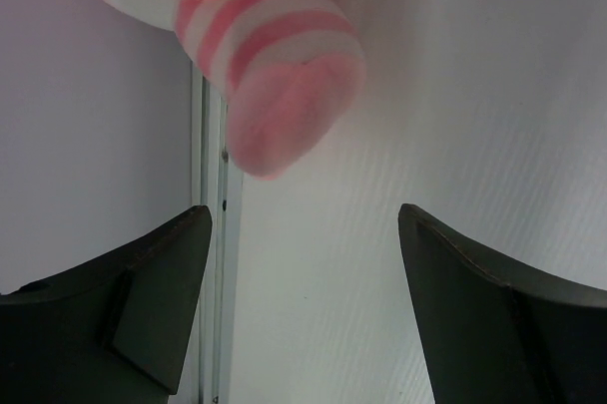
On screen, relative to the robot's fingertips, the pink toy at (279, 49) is higher.
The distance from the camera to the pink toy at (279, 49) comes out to 133 millimeters.
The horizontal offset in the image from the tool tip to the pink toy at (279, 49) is 9 millimeters to the left.
